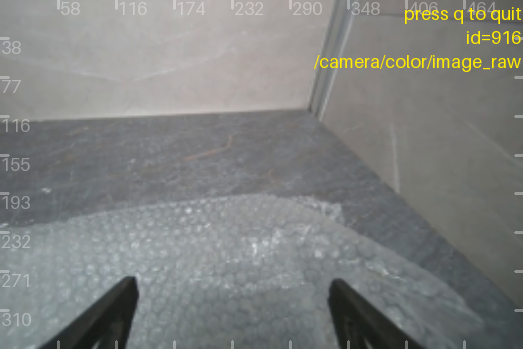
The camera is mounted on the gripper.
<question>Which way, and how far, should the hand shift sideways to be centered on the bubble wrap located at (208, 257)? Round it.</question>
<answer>0.03 m left.</answer>
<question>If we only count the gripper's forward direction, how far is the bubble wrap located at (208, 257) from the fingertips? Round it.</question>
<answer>0.07 m.</answer>
